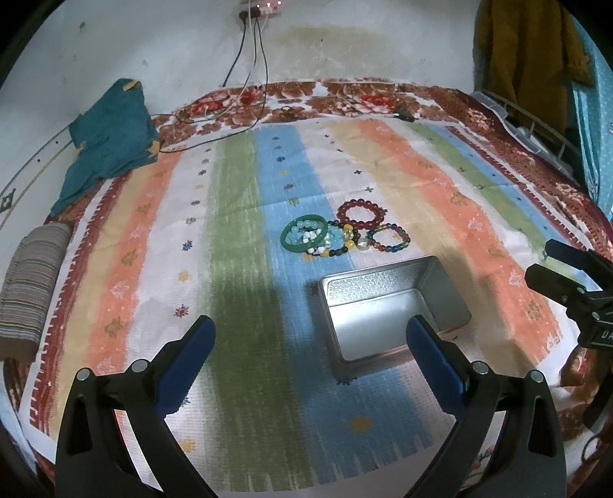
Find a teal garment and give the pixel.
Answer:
[109,134]

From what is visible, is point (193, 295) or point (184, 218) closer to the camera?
point (193, 295)

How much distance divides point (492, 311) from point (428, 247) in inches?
5.69

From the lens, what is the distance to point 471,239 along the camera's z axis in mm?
353

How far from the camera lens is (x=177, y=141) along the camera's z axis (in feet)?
2.115

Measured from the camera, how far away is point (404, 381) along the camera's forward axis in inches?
8.39

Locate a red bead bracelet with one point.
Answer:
[362,213]

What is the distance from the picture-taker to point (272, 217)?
1.275 ft

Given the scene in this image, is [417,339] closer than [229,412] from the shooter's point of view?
Yes

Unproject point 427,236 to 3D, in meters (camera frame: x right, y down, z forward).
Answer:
(0.193, -0.028, 0.355)

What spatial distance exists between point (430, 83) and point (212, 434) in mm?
1468

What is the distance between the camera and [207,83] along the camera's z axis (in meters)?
0.735

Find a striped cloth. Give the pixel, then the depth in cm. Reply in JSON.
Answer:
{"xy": [245, 215], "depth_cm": 39.3}

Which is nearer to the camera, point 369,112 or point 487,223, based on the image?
point 487,223

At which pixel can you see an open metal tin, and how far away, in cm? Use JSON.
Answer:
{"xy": [387, 284], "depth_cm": 26.9}

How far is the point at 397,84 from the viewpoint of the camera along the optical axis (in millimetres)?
863

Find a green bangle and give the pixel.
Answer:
(305, 234)

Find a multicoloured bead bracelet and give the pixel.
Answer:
(389, 238)

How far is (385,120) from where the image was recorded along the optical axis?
0.701 metres

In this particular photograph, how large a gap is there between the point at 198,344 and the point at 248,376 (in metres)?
0.164

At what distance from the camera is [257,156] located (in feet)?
1.730

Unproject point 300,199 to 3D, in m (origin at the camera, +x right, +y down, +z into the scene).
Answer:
(-0.019, -0.096, 0.417)

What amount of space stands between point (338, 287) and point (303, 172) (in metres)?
0.309
